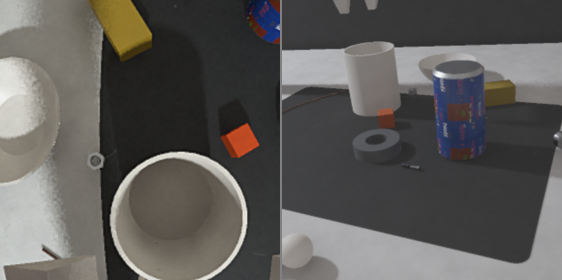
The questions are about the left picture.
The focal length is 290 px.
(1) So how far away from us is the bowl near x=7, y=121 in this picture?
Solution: approximately 29 cm
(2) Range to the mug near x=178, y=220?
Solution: approximately 28 cm
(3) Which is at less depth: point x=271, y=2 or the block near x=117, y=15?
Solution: point x=271, y=2
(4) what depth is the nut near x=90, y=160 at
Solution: approximately 28 cm
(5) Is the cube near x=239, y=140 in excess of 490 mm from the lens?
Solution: no
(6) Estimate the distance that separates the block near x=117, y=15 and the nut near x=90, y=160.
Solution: approximately 14 cm
